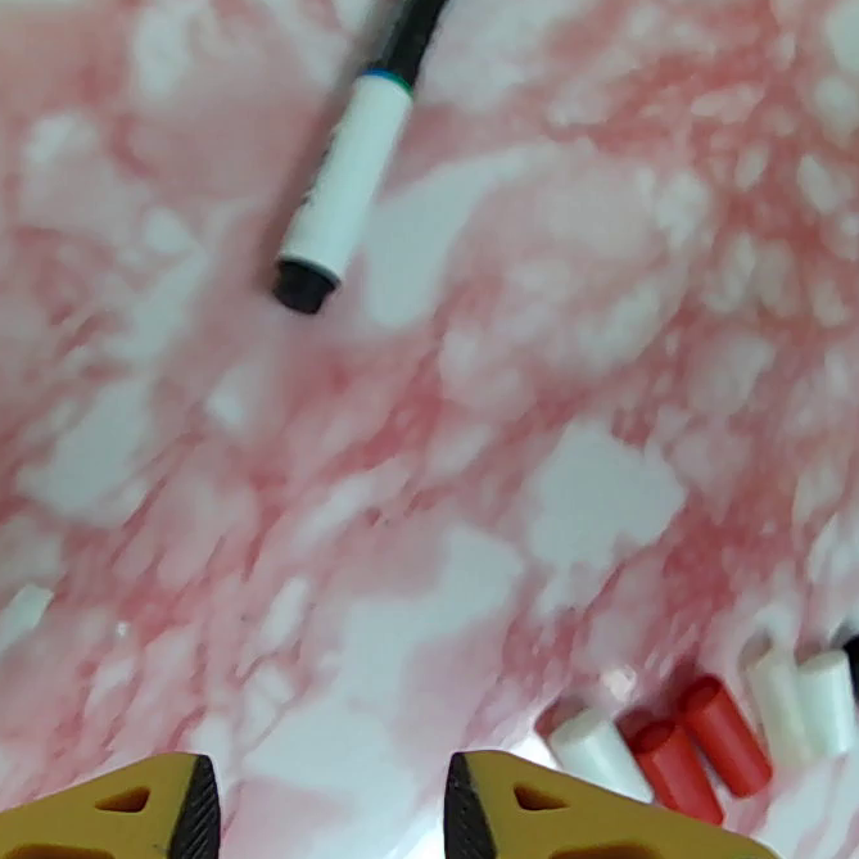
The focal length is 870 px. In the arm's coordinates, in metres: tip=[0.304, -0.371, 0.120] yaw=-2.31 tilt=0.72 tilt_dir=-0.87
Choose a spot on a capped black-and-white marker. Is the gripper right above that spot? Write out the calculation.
Capped black-and-white marker: at (378, 111)
Spot straight below the gripper: (233, 658)
Gap right in the image ≈ 0.035 m
Gap up in the image ≈ 0.136 m
Image right, in the arm's axes = (cos(yaw), sin(yaw)) = (cos(-2.31), sin(-2.31)) = (-0.674, -0.739)
Image up, in the arm's axes = (-sin(yaw), cos(yaw)) = (0.739, -0.674)
Move = gap right · image right + gap up · image up = 0.035 · (-0.674, -0.739) + 0.136 · (0.739, -0.674) = (0.077, -0.118) m
New position = tip + move = (0.304, -0.371) + (0.077, -0.118) = (0.381, -0.489) m
Distance to move = √(0.077² + (-0.118)²) = 0.141 m
Lined up (within 0.02 m)? 0.141 ≥ 0.02, so no
